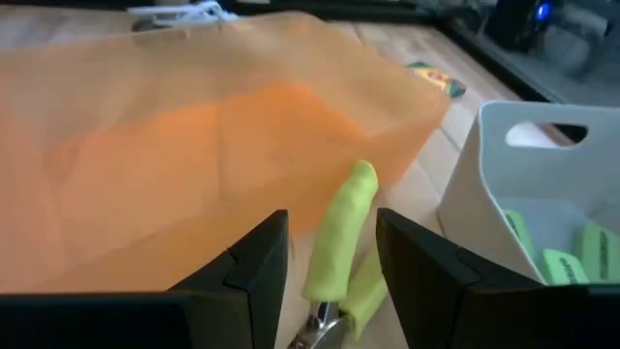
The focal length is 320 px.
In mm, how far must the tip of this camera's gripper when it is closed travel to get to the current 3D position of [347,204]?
52

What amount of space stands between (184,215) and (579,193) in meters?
0.280

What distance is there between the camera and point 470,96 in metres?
0.367

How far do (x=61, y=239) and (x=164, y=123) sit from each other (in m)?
0.119

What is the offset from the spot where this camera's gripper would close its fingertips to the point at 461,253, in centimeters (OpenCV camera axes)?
(2.5, 0.0, -3.5)

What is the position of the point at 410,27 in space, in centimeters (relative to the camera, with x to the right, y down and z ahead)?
(16.3, -23.7, 51.2)

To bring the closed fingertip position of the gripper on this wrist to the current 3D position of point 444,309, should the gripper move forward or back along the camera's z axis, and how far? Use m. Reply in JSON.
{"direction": "back", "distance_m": 0.042}

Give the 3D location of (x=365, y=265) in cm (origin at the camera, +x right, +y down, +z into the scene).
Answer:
(3.3, 5.3, 18.6)

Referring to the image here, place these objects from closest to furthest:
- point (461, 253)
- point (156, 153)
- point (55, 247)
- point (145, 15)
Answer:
point (461, 253), point (55, 247), point (156, 153), point (145, 15)

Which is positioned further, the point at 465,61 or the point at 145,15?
the point at 465,61

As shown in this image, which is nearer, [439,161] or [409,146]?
[409,146]

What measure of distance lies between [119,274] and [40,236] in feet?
0.278

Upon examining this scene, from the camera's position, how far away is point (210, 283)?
6.1cm

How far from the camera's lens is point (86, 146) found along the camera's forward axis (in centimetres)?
23.8

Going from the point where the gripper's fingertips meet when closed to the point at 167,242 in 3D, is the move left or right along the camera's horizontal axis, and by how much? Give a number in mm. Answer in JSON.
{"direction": "left", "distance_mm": 74}

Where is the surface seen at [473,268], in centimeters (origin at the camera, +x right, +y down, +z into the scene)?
(3.5, 2.0, 6.7)

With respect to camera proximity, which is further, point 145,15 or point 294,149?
point 145,15

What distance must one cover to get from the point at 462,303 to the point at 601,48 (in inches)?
137.78

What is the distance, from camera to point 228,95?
1.014 ft

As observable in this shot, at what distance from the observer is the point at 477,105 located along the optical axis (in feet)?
1.166

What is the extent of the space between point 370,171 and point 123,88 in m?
0.226

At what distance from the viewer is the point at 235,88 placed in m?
0.318

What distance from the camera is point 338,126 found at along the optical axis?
11.54 inches

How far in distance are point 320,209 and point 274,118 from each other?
0.125 meters

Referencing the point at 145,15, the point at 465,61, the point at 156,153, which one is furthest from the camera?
the point at 465,61

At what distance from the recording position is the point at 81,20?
0.394m

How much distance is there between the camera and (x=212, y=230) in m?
0.153
